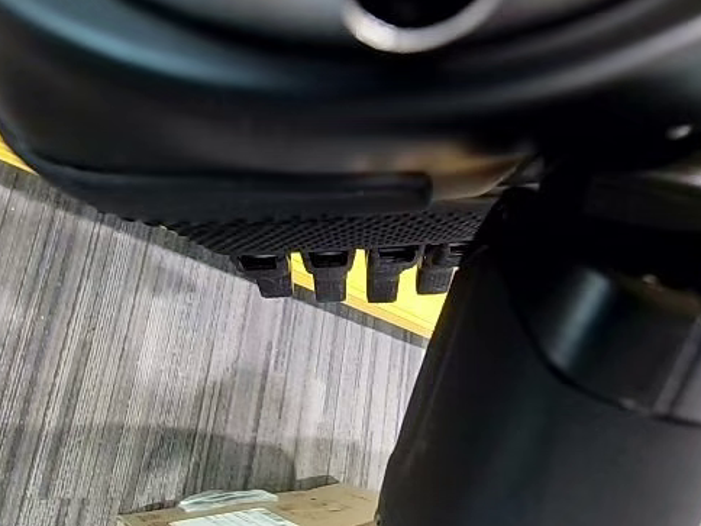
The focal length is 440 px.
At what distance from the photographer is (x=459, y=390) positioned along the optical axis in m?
0.065

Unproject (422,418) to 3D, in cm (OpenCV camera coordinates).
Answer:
(1.2, 2.7, 7.3)

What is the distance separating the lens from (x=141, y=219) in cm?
7.1

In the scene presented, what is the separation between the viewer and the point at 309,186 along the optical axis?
0.203 ft

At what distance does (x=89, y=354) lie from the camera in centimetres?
51.6

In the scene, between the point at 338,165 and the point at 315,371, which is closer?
the point at 338,165

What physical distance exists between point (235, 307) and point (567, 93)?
657mm

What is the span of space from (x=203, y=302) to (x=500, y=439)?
61.9 centimetres

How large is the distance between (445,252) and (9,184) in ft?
1.792

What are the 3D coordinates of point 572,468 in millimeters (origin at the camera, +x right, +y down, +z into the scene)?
(30, 28, 58)

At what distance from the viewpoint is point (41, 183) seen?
1.650 feet

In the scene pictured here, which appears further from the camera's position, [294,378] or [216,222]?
[294,378]

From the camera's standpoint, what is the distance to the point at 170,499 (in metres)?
0.563

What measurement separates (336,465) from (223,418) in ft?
0.858

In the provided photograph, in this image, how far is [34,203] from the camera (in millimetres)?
494

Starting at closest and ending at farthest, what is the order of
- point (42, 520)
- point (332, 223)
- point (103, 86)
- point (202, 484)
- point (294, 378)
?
point (103, 86) → point (332, 223) → point (42, 520) → point (202, 484) → point (294, 378)

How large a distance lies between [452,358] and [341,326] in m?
0.765

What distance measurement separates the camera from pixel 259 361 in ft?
2.265

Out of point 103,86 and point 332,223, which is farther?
point 332,223

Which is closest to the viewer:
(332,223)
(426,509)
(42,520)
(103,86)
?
(103,86)

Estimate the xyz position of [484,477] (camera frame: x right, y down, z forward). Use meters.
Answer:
(0.019, 0.032, 0.063)

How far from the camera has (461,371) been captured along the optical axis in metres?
0.066
